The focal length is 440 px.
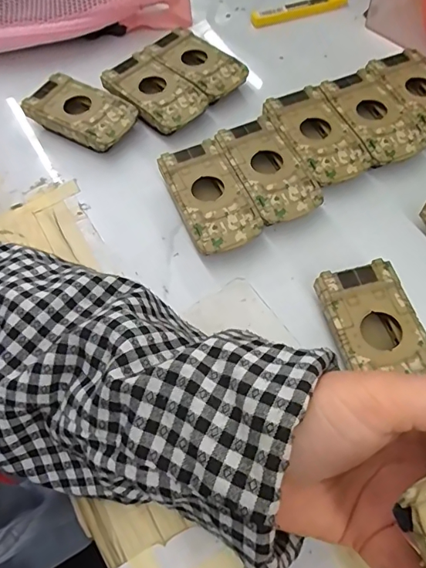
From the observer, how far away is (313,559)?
0.741ft

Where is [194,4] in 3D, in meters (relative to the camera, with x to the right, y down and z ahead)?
(-0.030, -0.458, 0.713)

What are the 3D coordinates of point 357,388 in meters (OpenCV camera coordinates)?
(0.052, 0.038, 0.156)

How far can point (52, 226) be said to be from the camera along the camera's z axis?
13.46 inches

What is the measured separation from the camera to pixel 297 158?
33.0cm

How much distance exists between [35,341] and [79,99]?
25.3cm

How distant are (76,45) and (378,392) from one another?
1.472ft

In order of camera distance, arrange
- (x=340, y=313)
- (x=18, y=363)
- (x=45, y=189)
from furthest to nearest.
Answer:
(x=45, y=189) > (x=340, y=313) > (x=18, y=363)

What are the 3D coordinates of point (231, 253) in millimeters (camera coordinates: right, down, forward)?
(13, -22, 311)

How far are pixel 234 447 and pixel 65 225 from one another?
249 mm

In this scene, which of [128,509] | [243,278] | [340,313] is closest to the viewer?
[128,509]

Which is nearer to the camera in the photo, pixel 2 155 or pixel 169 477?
pixel 169 477

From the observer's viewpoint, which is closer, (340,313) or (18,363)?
(18,363)

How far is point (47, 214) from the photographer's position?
34.7 cm

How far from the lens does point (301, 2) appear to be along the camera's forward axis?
45.5 cm

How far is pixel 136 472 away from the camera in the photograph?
0.167m

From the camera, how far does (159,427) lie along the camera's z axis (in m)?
0.166

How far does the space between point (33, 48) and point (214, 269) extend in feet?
1.014

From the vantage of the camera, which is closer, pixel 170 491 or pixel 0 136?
pixel 170 491

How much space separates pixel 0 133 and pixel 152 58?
0.503 ft

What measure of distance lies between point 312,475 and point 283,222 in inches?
7.42

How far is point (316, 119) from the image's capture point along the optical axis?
35.2cm

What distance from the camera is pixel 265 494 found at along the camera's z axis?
145 mm
